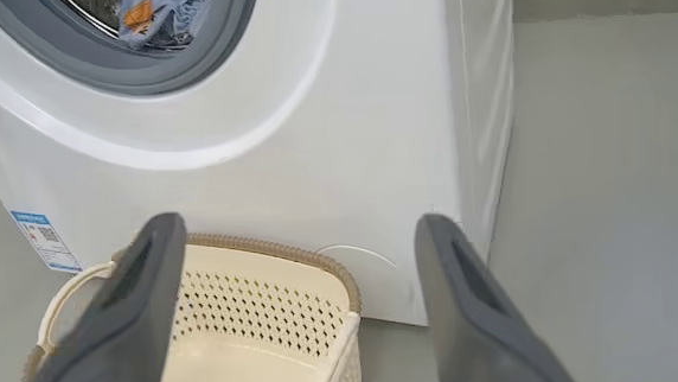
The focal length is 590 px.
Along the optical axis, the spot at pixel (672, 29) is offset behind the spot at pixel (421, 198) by 470 mm.
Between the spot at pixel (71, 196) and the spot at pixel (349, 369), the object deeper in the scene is the spot at pixel (71, 196).
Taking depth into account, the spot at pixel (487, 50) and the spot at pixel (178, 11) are 290 mm apart.
